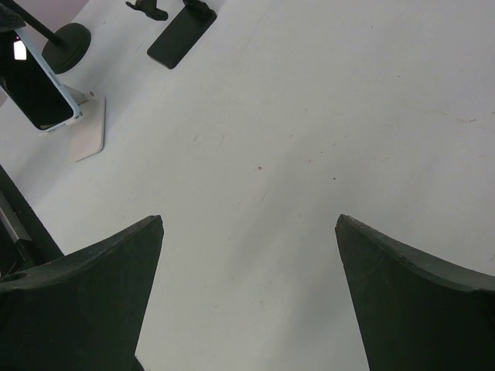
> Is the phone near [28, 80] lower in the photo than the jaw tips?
no
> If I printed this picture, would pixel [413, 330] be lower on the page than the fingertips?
yes
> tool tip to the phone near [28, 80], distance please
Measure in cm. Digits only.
40.9
